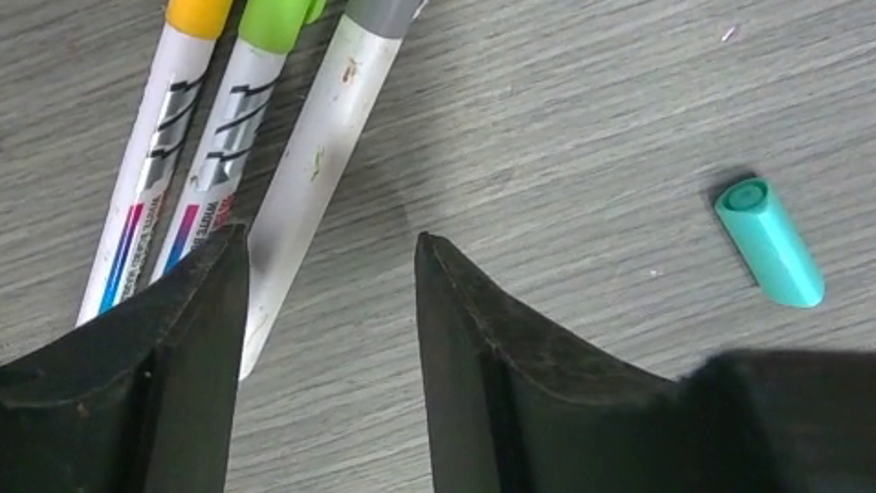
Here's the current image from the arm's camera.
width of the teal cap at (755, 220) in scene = 1.2 centimeters
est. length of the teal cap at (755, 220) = 3.3 centimeters
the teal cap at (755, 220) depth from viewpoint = 15.2 centimeters
